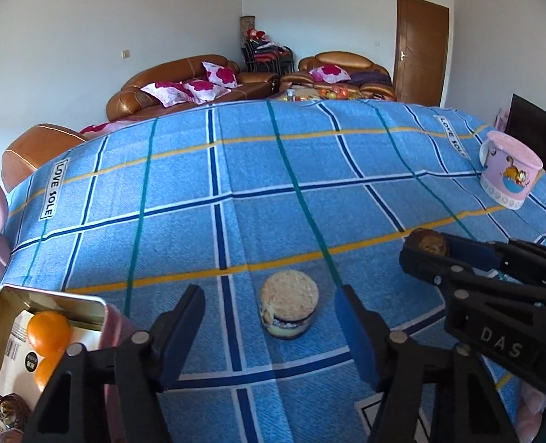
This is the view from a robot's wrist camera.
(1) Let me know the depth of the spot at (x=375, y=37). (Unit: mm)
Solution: 2735 millimeters
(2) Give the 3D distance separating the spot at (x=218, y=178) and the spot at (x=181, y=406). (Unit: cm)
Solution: 20.4 centimeters
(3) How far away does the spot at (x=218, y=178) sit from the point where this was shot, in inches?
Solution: 9.4 inches
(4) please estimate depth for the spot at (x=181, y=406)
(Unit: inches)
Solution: 3.9 inches
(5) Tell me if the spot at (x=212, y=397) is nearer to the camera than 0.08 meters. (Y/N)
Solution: N
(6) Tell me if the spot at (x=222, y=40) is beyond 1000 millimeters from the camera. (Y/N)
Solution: Y
